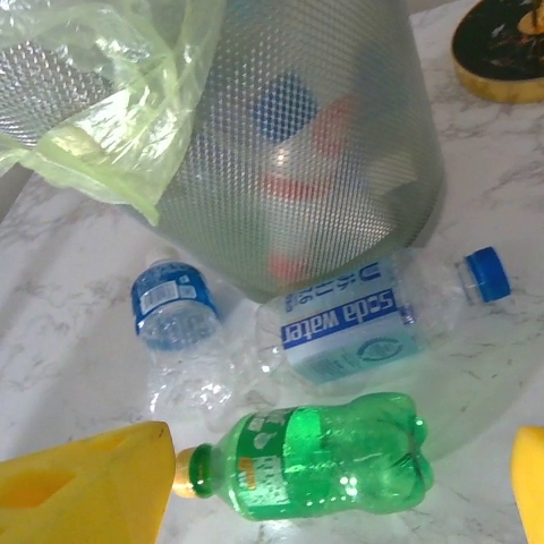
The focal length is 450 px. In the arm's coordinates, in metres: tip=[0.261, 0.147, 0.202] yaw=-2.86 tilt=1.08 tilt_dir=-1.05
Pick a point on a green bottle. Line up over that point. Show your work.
Green bottle: pixel (317, 452)
Where the gripper would land: (487, 527)
Error right in the image ≈ -0.074 m
Error up in the image ≈ 0.034 m
Image right, in the arm's axes = (cos(yaw), sin(yaw)) = (cos(-2.86), sin(-2.86)) = (-0.961, -0.278)
Image up, in the arm's axes = (-sin(yaw), cos(yaw)) = (0.278, -0.961)
Move = error right · image right + error up · image up = -0.074 · (-0.961, -0.278) + 0.034 · (0.278, -0.961) = (0.081, -0.012) m
Goal = tip + move = (0.261, 0.147) + (0.081, -0.012) = (0.342, 0.135) m
Length of the move = √(0.081² + (-0.012)²) = 0.082 m
Lined up to begin with (within 0.02 m)? 0.082 ≥ 0.02, so no
